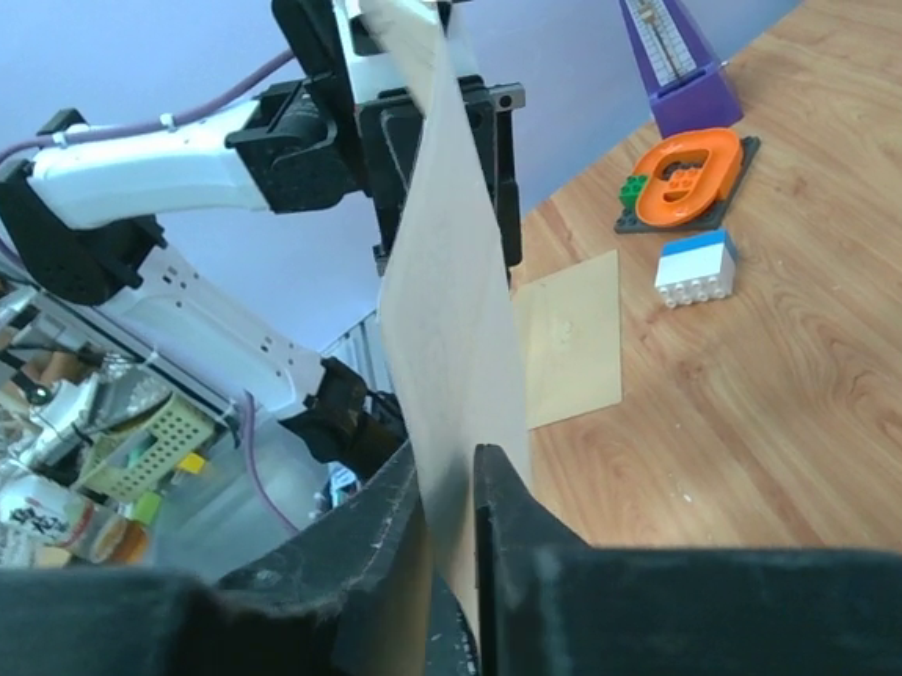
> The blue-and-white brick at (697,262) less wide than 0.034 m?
no
